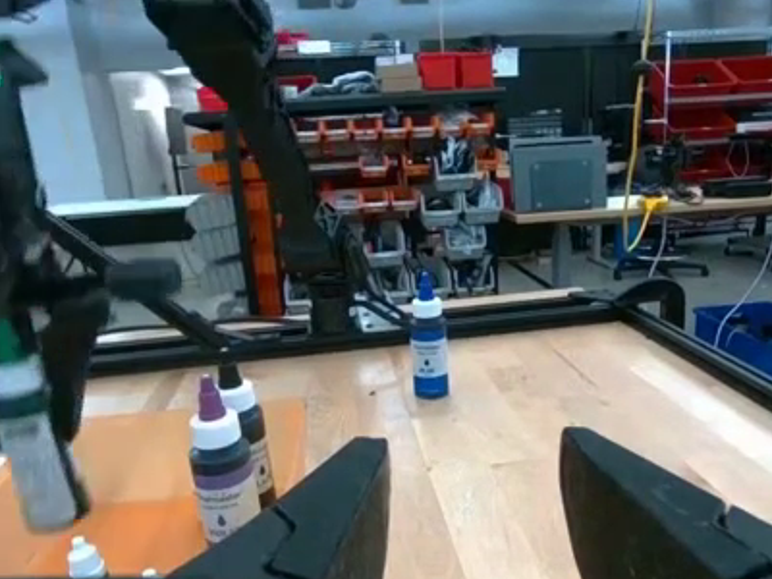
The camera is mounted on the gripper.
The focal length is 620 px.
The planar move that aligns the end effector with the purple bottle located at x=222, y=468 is 12 centimetres left and 14 centimetres down.
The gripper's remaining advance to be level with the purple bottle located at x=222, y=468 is 22 centimetres.
